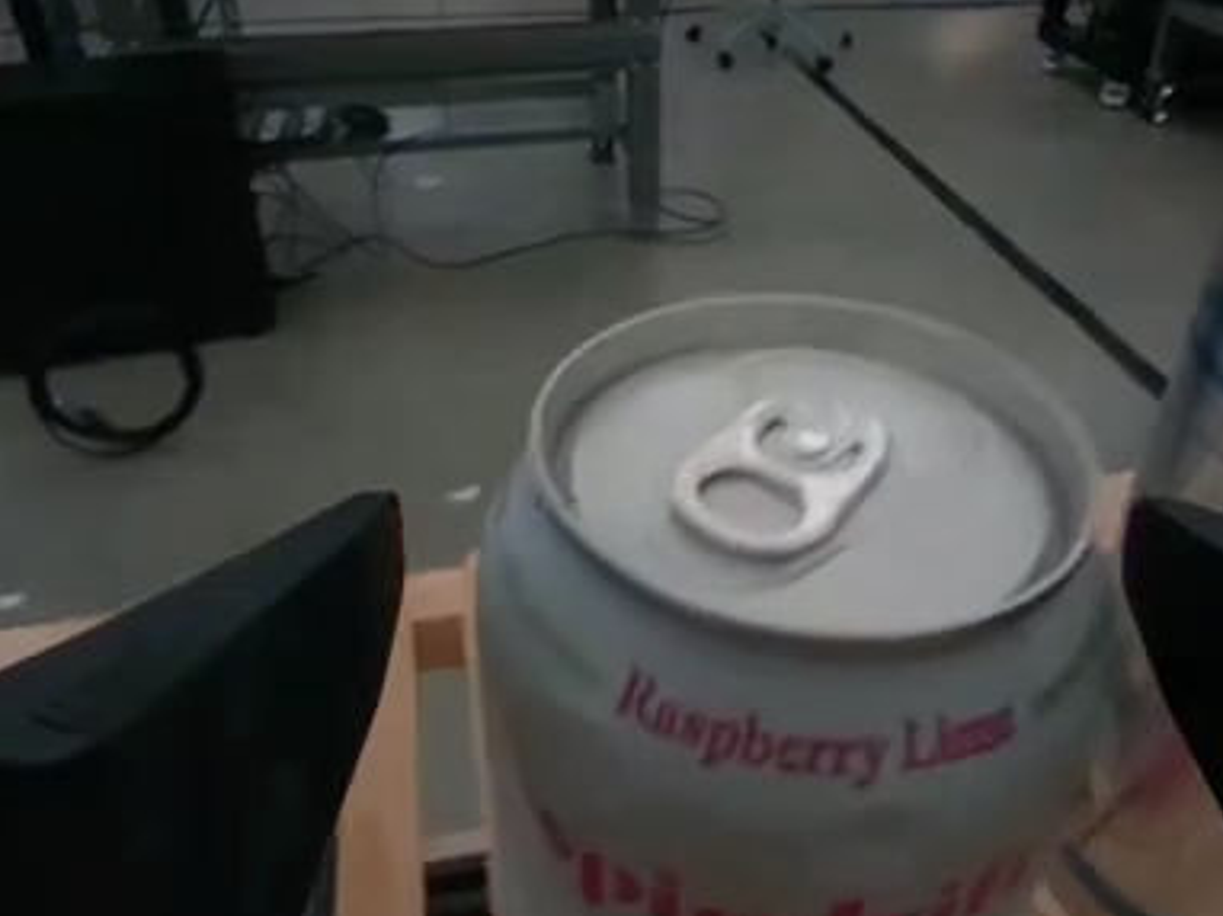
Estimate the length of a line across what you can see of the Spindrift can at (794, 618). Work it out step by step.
Physical size ≈ 5.8 cm
Edge pixels: (481, 618), (1112, 618)
Apparent size = 1112 − 481 = 631 px
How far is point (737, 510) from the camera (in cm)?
9.3
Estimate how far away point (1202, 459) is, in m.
0.137
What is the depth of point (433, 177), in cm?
293.7
